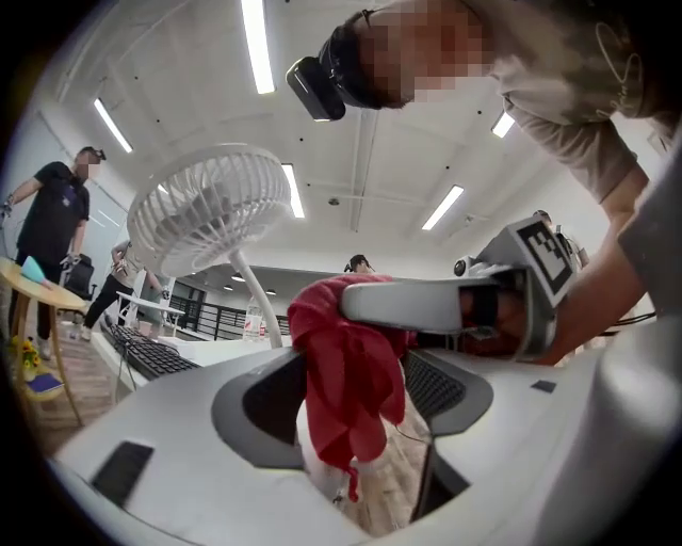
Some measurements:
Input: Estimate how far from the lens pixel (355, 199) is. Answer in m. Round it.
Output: Its depth is about 3.2 meters.
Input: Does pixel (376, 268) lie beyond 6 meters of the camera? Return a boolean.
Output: false
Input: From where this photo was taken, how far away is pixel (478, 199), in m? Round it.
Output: I'd estimate 2.6 meters.
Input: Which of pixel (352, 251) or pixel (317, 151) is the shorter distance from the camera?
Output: Pixel (317, 151) sits closer.
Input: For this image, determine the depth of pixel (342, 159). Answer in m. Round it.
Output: Looks like 2.5 meters.
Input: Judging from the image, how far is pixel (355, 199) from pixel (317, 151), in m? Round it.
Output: I'd say 1.2 meters.
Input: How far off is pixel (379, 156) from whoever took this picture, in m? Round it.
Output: It's 2.2 meters away.
